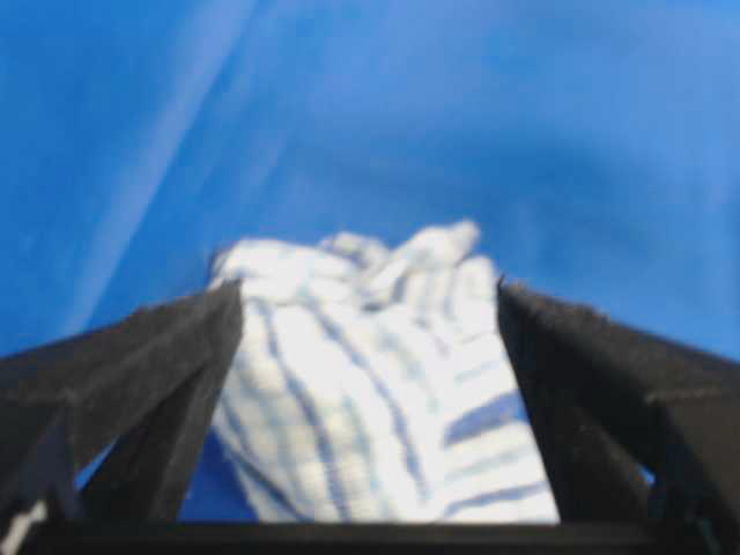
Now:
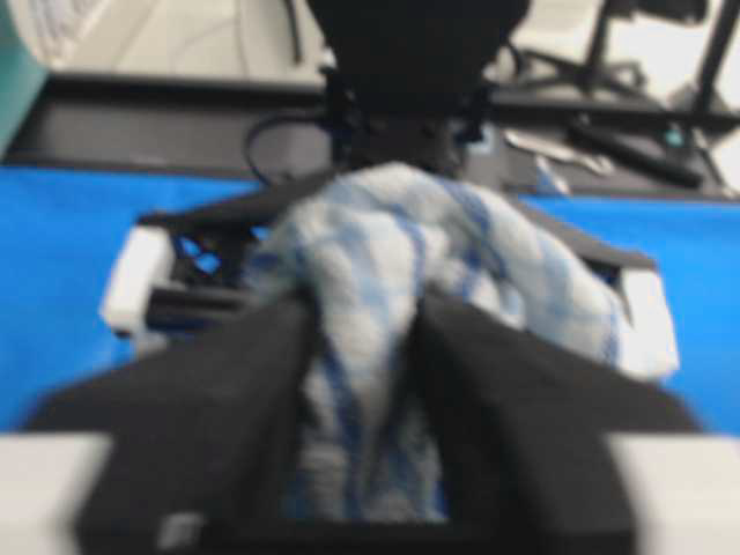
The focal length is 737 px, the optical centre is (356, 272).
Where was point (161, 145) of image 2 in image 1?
out of view
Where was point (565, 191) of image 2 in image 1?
out of view
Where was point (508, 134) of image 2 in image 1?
out of view
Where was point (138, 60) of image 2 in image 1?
out of view
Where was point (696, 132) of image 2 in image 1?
out of view
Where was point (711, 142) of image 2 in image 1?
out of view
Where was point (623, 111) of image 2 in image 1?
out of view
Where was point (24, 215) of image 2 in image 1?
out of view
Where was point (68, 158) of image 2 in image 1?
out of view
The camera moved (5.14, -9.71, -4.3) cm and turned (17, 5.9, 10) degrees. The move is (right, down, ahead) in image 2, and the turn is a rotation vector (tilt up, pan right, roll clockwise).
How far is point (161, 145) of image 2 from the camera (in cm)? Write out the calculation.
Match in image 1: out of view, so can't triangulate
Depth ≈ 74.1 cm
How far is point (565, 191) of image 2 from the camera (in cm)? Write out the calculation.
Match in image 1: out of view, so can't triangulate
Depth ≈ 68.0 cm
